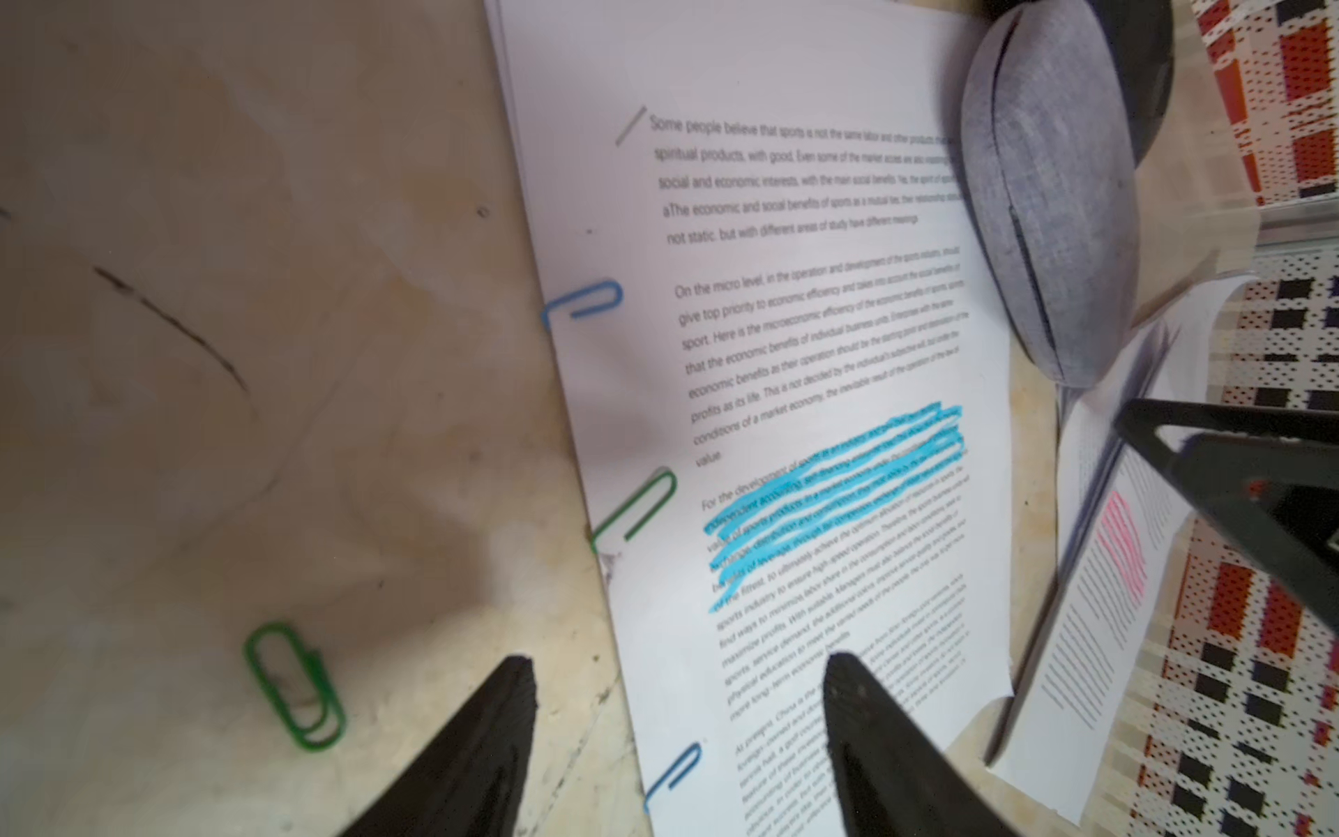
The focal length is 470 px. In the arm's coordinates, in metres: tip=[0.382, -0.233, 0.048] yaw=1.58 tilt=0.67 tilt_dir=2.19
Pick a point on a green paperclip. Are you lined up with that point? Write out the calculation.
Green paperclip: at (309, 658)
Where the gripper would land, going straight down: (603, 604)
Gap right in the image ≈ -0.062 m
Gap up in the image ≈ 0.007 m, ignoring height (the point only appears below the landing spot because of the viewpoint)
Image right, in the arm's axes = (cos(yaw), sin(yaw)) = (cos(1.58), sin(1.58)) = (-0.009, 1.000)
Image up, in the arm's axes = (-sin(yaw), cos(yaw)) = (-1.000, -0.009)
Move = gap right * image right + gap up * image up = -0.062 * (-0.009, 1.000) + 0.007 * (-1.000, -0.009) = (-0.006, -0.062) m
New position = tip + move = (0.382, -0.233) + (-0.006, -0.062) = (0.376, -0.295) m
Length of the move = sqrt((-0.006)^2 + (-0.062)^2) = 0.062 m
Lined up (within 0.02 m)? 0.062 >= 0.02, so no
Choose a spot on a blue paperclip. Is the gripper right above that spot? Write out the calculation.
Blue paperclip: at (593, 289)
Where the gripper would land, going straight down: (603, 604)
Gap right in the image ≈ -0.001 m
Gap up in the image ≈ 0.077 m
Image right, in the arm's axes = (cos(yaw), sin(yaw)) = (cos(1.58), sin(1.58)) = (-0.009, 1.000)
Image up, in the arm's axes = (-sin(yaw), cos(yaw)) = (-1.000, -0.009)
Move = gap right * image right + gap up * image up = -0.001 * (-0.009, 1.000) + 0.077 * (-1.000, -0.009) = (-0.077, -0.002) m
New position = tip + move = (0.382, -0.233) + (-0.077, -0.002) = (0.305, -0.235) m
Length of the move = sqrt((-0.077)^2 + (-0.002)^2) = 0.077 m
Lined up (within 0.02 m)? 0.077 >= 0.02, so no
